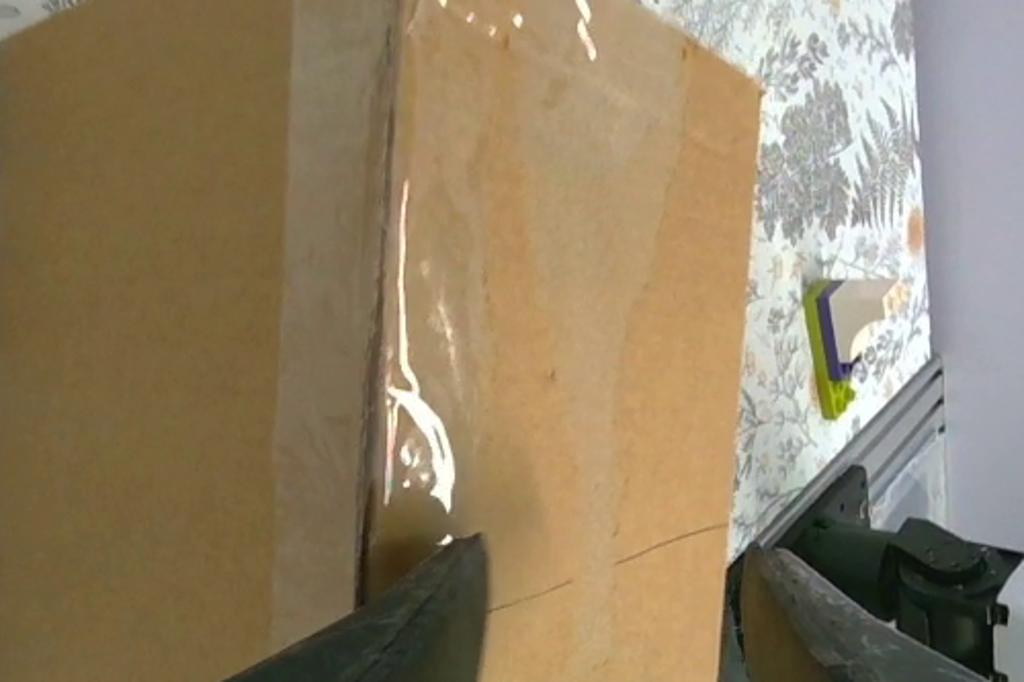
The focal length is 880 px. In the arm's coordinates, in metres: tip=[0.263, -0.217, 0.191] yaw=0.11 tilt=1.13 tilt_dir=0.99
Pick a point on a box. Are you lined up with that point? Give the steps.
Box: pixel (375, 168)
Going straight down, the gripper lands at: (518, 549)
Offset right in the picture ~ -0.030 m
Offset up in the picture ~ 0.064 m
Picture right, in the arm's axes = (cos(yaw), sin(yaw)) = (cos(0.11), sin(0.11)) = (0.994, 0.110)
Picture up, in the arm's axes = (-sin(yaw), cos(yaw)) = (-0.110, 0.994)
Move = offset right * picture right + offset up * picture up = -0.030 * (0.994, 0.110) + 0.064 * (-0.110, 0.994) = (-0.037, 0.060) m
New position = tip + move = (0.263, -0.217) + (-0.037, 0.060) = (0.226, -0.157) m
Distance to move = sqrt((-0.037)**2 + 0.060**2) = 0.070 m
Lined up (within 0.02 m)? 0.070 >= 0.02, so no
